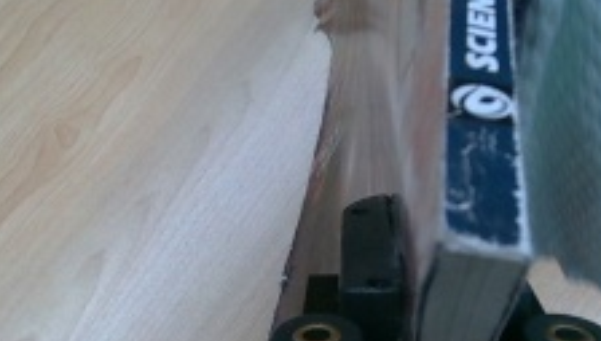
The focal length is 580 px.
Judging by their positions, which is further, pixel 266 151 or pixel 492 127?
pixel 266 151

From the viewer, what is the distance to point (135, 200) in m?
0.305

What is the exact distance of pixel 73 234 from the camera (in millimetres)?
300

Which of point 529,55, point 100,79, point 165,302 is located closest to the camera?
point 529,55

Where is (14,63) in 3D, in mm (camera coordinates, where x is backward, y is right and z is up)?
(-339, -157, 59)

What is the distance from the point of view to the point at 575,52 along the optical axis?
7.7 cm

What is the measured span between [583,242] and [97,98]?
28.9 cm

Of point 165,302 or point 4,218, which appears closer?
point 165,302

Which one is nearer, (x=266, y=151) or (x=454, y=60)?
(x=454, y=60)

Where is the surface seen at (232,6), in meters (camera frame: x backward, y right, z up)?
(-0.345, -0.038, 0.094)

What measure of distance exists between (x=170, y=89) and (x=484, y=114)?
282 millimetres

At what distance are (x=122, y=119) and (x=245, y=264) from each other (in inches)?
4.16

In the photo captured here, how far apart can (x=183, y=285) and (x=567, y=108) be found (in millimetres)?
237

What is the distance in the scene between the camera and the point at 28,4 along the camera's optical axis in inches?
13.91

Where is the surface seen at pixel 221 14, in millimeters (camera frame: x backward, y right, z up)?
(-344, -44, 89)

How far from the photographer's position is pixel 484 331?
0.214ft

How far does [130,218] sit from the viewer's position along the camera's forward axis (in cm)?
30.2

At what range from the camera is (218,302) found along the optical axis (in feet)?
0.929

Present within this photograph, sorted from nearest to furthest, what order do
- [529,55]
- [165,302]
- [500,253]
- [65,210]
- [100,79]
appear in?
1. [500,253]
2. [529,55]
3. [165,302]
4. [65,210]
5. [100,79]

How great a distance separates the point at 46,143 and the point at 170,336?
12.5 cm

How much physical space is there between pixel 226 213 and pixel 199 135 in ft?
0.152

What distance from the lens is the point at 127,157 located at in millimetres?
314

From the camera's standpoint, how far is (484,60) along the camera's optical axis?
6.7 cm
